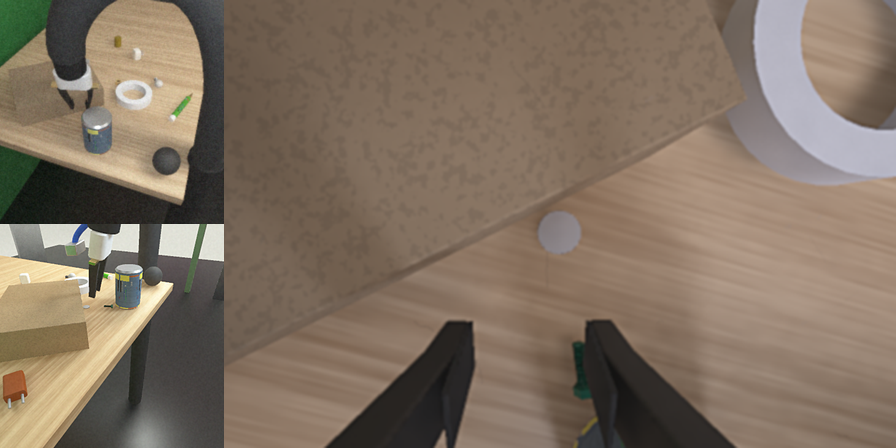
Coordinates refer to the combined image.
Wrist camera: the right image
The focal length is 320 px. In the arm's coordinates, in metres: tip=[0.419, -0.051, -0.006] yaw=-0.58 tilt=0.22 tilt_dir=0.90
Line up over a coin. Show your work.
Coin: at (560, 232)
Where the gripper would land: (527, 304)
Gap right in the picture ~ 0.016 m
Gap up in the picture ~ 0.036 m
Picture right, in the arm's axes = (cos(yaw), sin(yaw)) = (cos(-0.58), sin(-0.58)) = (0.836, -0.548)
Picture up, in the arm's axes = (-sin(yaw), cos(yaw)) = (0.548, 0.836)
Move = gap right * picture right + gap up * picture up = 0.016 * (0.836, -0.548) + 0.036 * (0.548, 0.836) = (0.033, 0.021) m
Goal = tip + move = (0.419, -0.051) + (0.033, 0.021) = (0.452, -0.030) m
Distance to move = sqrt(0.033**2 + 0.021**2) = 0.039 m
Lined up to begin with (within 0.02 m)? 0.039 >= 0.02, so no
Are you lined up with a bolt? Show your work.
Bolt: at (580, 379)
Where the gripper would land: (527, 304)
Gap right in the picture ~ 0.026 m
Gap up in the picture ~ -0.034 m
Picture right, in the arm's axes = (cos(yaw), sin(yaw)) = (cos(-0.58), sin(-0.58)) = (0.836, -0.548)
Picture up, in the arm's axes = (-sin(yaw), cos(yaw)) = (0.548, 0.836)
Move = gap right * picture right + gap up * picture up = 0.026 * (0.836, -0.548) + (-0.034) * (0.548, 0.836) = (0.003, -0.043) m
Goal = tip + move = (0.419, -0.051) + (0.003, -0.043) = (0.422, -0.094) m
Distance to move = sqrt(0.003**2 + (-0.043)**2) = 0.043 m
Lined up (within 0.02 m)? 0.043 >= 0.02, so no
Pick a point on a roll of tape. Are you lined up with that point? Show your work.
Roll of tape: at (784, 88)
Where the gripper would land: (527, 304)
Gap right in the picture ~ 0.105 m
Gap up in the picture ~ 0.094 m
Picture right, in the arm's axes = (cos(yaw), sin(yaw)) = (cos(-0.58), sin(-0.58)) = (0.836, -0.548)
Picture up, in the arm's axes = (-sin(yaw), cos(yaw)) = (0.548, 0.836)
Move = gap right * picture right + gap up * picture up = 0.105 * (0.836, -0.548) + 0.094 * (0.548, 0.836) = (0.139, 0.021) m
Goal = tip + move = (0.419, -0.051) + (0.139, 0.021) = (0.558, -0.030) m
Distance to move = sqrt(0.139**2 + 0.021**2) = 0.141 m
Lined up (within 0.02 m)? 0.141 >= 0.02, so no
